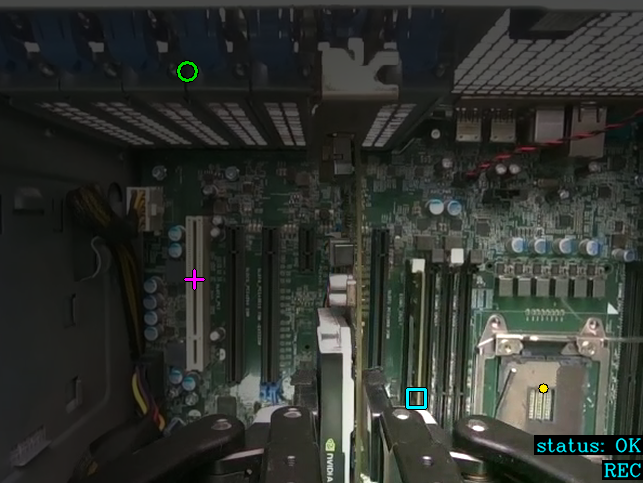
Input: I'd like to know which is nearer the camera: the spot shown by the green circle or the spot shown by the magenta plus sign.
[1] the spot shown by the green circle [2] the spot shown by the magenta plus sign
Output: 1
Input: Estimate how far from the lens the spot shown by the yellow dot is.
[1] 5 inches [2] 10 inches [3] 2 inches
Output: 2
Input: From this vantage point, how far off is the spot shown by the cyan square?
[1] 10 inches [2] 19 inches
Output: 1
